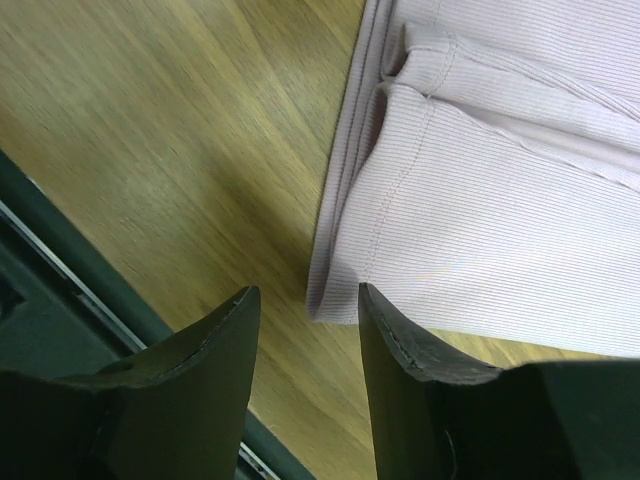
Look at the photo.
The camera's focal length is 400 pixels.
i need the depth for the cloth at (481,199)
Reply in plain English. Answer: Roughly 0.169 meters from the viewpoint.
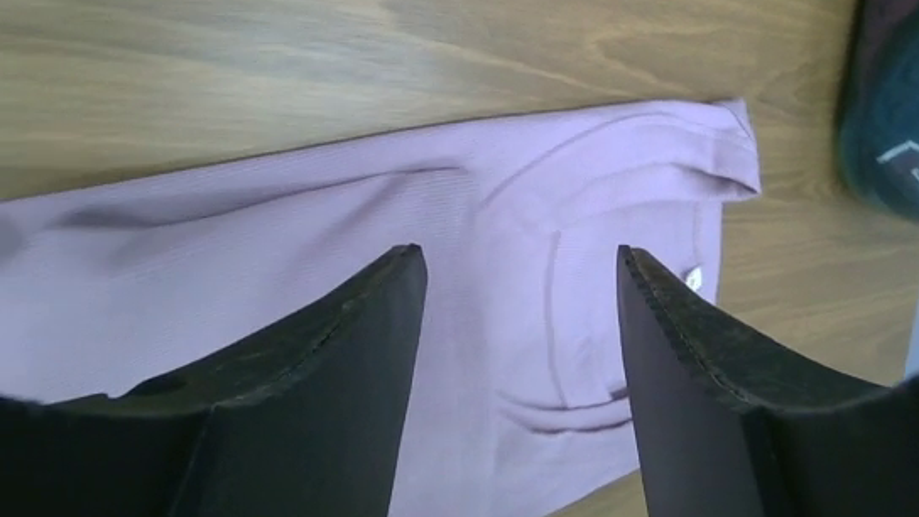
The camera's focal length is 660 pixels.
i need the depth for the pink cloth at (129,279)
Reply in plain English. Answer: Roughly 0.203 meters from the viewpoint.
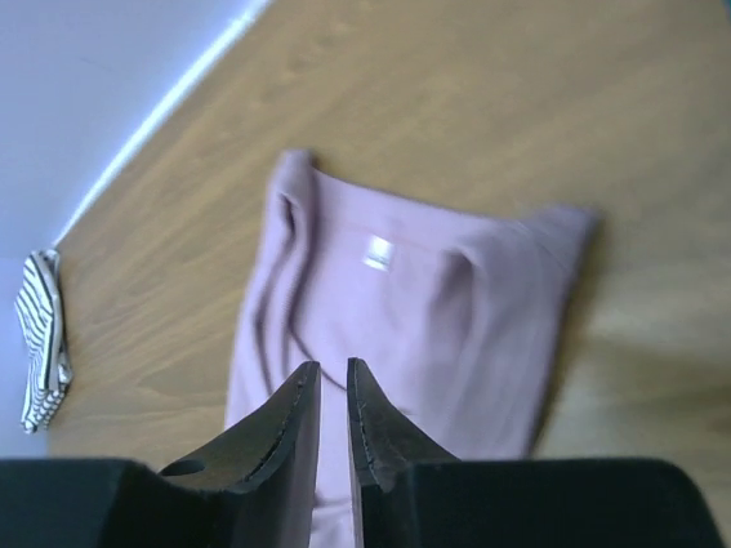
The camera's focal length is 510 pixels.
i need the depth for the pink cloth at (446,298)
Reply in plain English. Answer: Roughly 0.239 meters from the viewpoint.
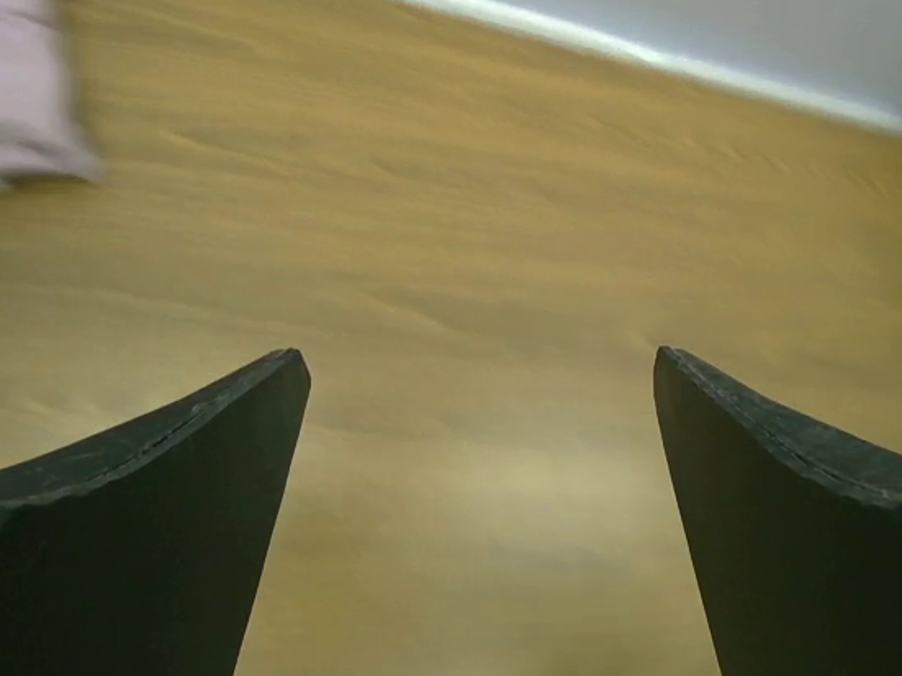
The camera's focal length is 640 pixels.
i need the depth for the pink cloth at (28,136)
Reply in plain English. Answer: Roughly 0.346 meters from the viewpoint.
